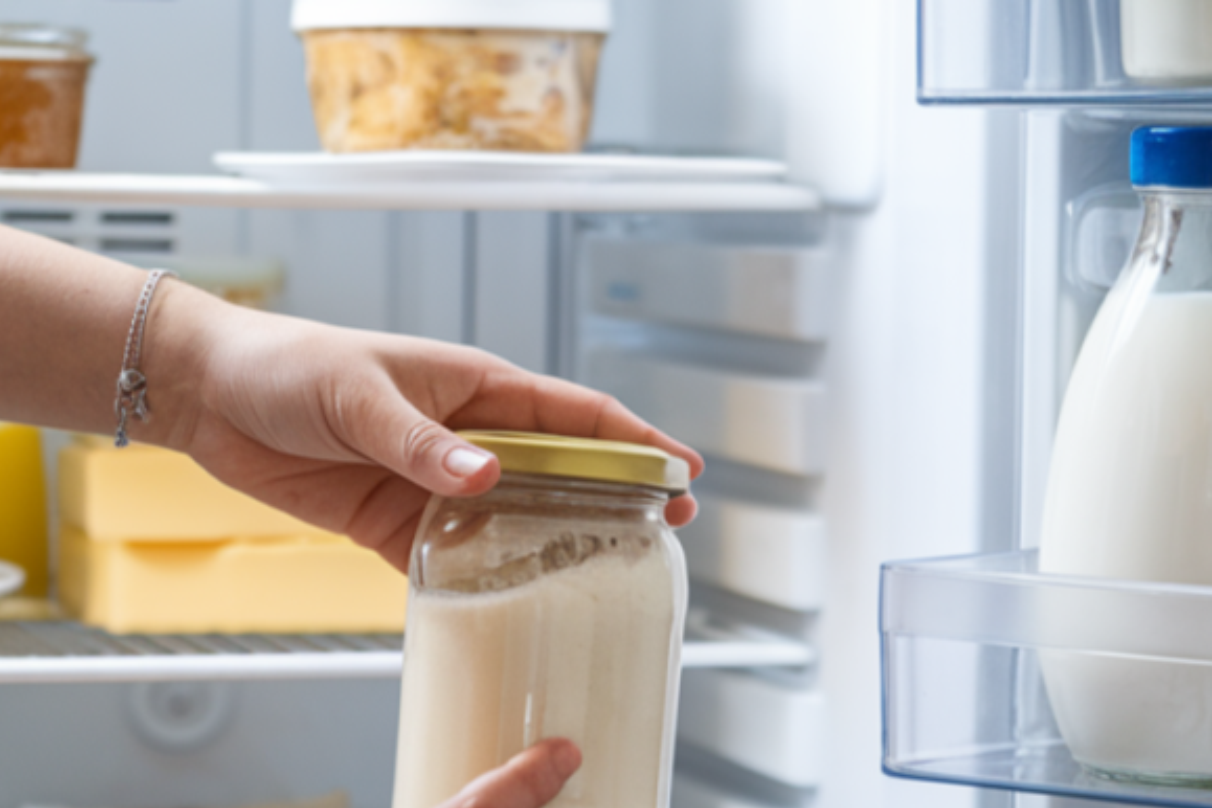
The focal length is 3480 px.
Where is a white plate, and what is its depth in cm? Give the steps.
Location: (495, 168)
Edges: (216, 164), (786, 168)
Apparent size = sqrt((786 - 216)**2 + (168 - 164)**2) = 570 px
Actual size ~ 21.5 cm
Distance = focal length * actual size / apparent size = 3480 * 21.5 / 570 = 131.3 cm
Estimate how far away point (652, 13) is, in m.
1.527
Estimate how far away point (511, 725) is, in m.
0.961
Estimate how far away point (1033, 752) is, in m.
1.100
